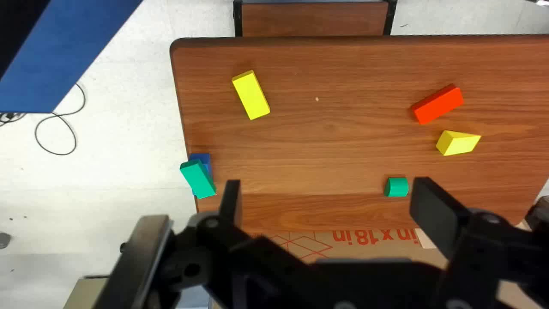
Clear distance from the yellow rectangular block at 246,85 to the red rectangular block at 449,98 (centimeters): 20.1
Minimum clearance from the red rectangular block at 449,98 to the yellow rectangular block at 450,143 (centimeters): 3.7
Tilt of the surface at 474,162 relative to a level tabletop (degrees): 0
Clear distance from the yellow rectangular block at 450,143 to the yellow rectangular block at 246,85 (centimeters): 26.1
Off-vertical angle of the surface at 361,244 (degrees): 8
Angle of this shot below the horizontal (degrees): 55
